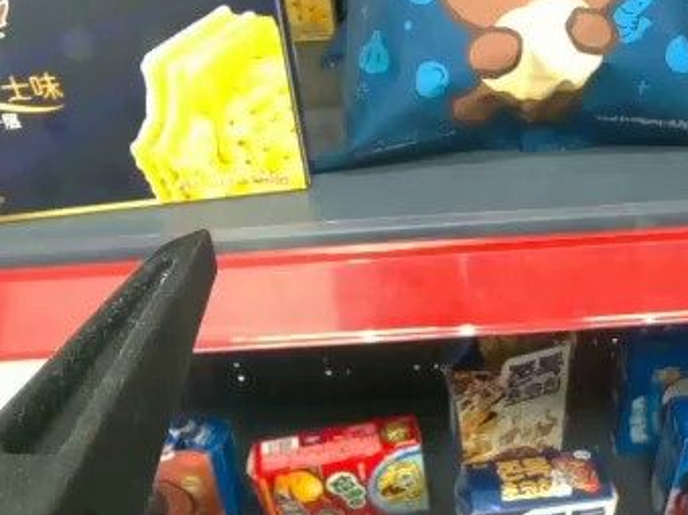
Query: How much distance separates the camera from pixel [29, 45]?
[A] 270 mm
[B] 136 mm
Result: A
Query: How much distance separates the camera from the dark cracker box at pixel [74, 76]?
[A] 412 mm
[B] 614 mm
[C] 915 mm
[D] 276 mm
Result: D
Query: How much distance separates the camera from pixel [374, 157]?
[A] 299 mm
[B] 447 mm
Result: A
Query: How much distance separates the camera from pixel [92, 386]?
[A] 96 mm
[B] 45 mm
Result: A
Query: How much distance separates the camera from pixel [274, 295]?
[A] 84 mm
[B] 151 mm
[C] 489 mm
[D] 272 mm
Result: D
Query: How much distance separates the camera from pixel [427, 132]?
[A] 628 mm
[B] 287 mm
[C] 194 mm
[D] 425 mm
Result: B
